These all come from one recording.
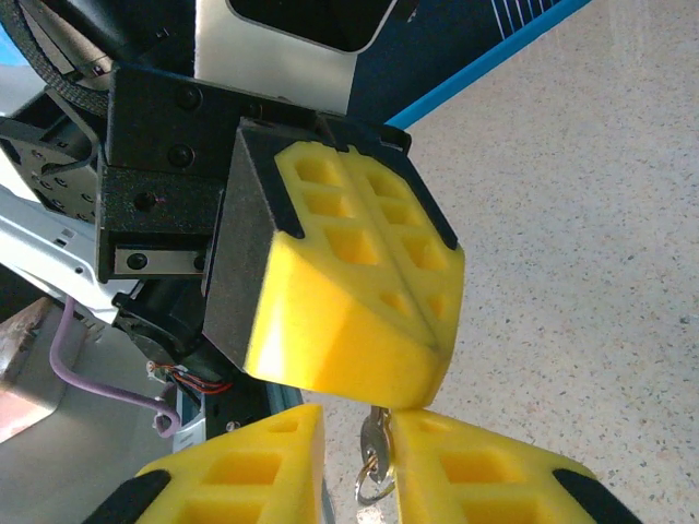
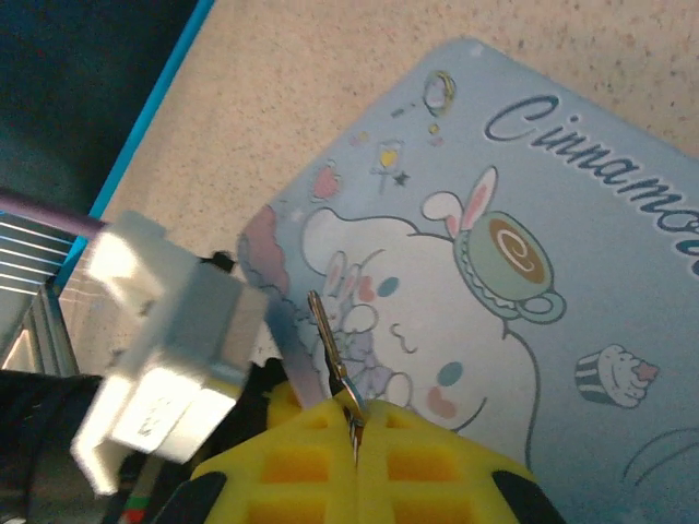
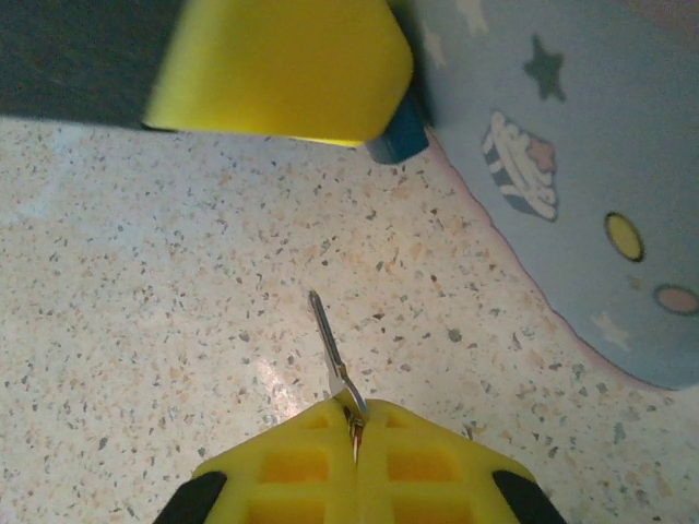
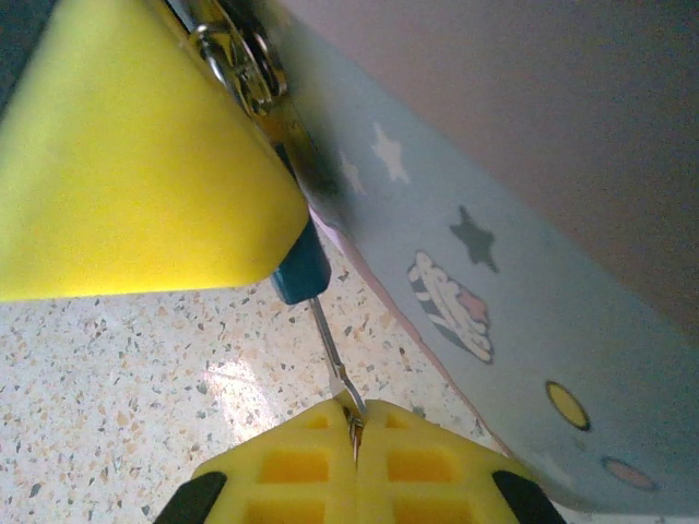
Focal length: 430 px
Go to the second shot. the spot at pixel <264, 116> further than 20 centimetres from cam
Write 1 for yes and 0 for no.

1

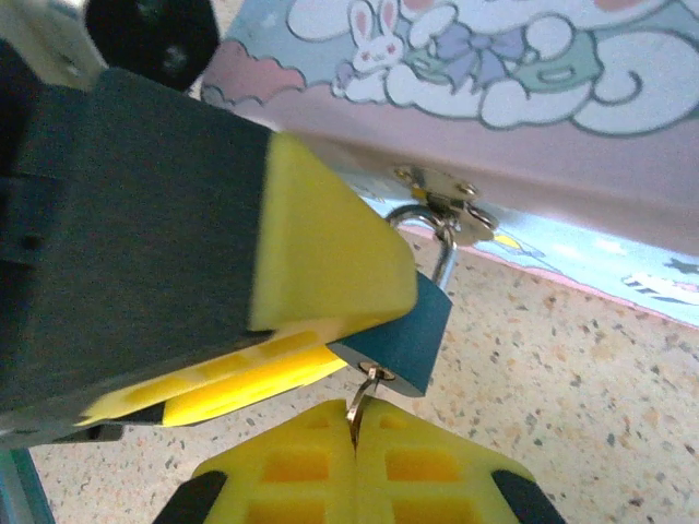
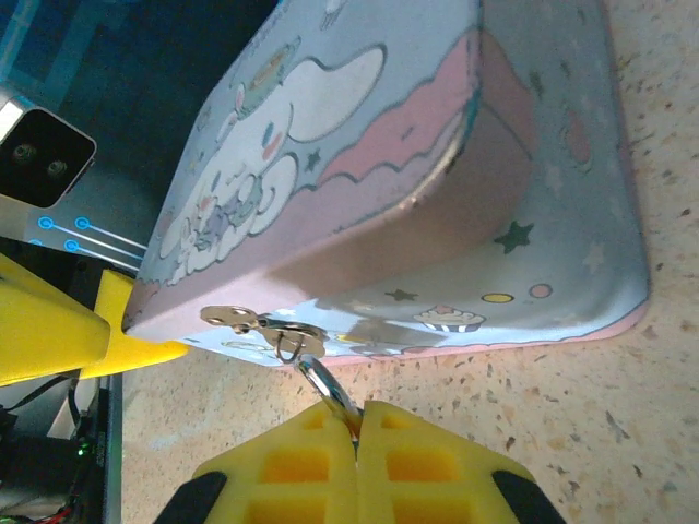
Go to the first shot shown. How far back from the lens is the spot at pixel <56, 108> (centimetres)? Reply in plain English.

The distance between the lens and the spot at pixel <56, 108> is 22 centimetres.

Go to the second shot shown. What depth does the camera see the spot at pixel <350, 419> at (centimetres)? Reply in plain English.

The spot at pixel <350, 419> appears at a camera distance of 8 centimetres.

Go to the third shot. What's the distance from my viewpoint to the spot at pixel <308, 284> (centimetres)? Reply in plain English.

Judging by eye, the spot at pixel <308, 284> is 14 centimetres from the camera.

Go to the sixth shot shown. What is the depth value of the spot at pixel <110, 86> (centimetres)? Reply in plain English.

The distance from the camera to the spot at pixel <110, 86> is 56 centimetres.

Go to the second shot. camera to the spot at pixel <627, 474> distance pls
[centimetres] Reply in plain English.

The camera sees the spot at pixel <627, 474> at a depth of 10 centimetres.

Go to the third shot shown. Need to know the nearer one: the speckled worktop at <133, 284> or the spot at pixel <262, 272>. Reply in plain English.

Comparing how far the speckled worktop at <133, 284> and the spot at pixel <262, 272> are from the camera, the nearer is the spot at pixel <262, 272>.

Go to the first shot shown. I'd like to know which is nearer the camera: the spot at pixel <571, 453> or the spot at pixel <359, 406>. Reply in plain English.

The nearer to the camera, of the spot at pixel <571, 453> and the spot at pixel <359, 406>, is the spot at pixel <571, 453>.

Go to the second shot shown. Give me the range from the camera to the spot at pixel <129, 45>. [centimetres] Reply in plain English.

The camera's distance to the spot at pixel <129, 45> comes out to 56 centimetres.

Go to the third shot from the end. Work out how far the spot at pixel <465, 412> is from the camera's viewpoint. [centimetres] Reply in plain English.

Judging by eye, the spot at pixel <465, 412> is 11 centimetres from the camera.

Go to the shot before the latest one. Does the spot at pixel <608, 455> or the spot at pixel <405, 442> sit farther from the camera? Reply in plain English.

Measured from the camera, the farther of the spot at pixel <608, 455> and the spot at pixel <405, 442> is the spot at pixel <608, 455>.

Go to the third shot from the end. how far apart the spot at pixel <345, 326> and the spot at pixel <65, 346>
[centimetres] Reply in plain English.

From the spot at pixel <345, 326> to the spot at pixel <65, 346> it is 11 centimetres.

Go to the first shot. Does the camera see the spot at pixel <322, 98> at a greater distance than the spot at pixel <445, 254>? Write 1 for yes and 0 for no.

1

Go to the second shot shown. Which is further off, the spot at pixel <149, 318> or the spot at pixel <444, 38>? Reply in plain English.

Between the spot at pixel <149, 318> and the spot at pixel <444, 38>, the one lying at greater depth is the spot at pixel <444, 38>.

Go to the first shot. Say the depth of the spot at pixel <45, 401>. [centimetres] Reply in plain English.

The image puts the spot at pixel <45, 401> at a depth of 59 centimetres.

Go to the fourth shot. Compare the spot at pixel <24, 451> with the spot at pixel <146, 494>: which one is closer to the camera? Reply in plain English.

For the spot at pixel <24, 451> versus the spot at pixel <146, 494>, closer to the camera is the spot at pixel <146, 494>.

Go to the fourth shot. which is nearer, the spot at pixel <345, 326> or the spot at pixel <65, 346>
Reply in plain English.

When the spot at pixel <345, 326> and the spot at pixel <65, 346> are compared by distance to the camera, the closer is the spot at pixel <345, 326>.

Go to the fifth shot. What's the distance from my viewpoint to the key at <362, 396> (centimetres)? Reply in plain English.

In camera coordinates, the key at <362, 396> has a depth of 9 centimetres.

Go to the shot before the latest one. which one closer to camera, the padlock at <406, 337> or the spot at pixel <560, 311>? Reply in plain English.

Comparing the padlock at <406, 337> and the spot at pixel <560, 311>, the smaller distance from the camera belongs to the padlock at <406, 337>.

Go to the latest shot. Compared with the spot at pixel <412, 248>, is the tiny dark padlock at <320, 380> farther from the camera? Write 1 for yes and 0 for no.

1

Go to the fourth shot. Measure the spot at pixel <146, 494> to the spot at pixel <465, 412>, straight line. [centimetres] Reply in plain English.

The straight-line distance between the spot at pixel <146, 494> and the spot at pixel <465, 412> is 10 centimetres.

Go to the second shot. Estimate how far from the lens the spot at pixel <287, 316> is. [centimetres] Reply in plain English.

The estimated depth of the spot at pixel <287, 316> from the camera is 17 centimetres.

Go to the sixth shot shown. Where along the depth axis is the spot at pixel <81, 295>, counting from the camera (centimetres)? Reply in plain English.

The spot at pixel <81, 295> has a depth from the camera of 22 centimetres.

